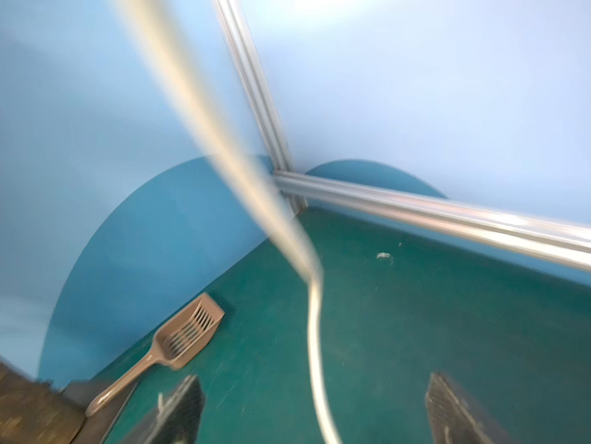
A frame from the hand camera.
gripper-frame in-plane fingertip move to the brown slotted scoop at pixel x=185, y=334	left by 20.2cm, down by 24.5cm
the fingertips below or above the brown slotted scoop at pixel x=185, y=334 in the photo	below
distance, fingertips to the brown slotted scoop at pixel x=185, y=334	41.9cm
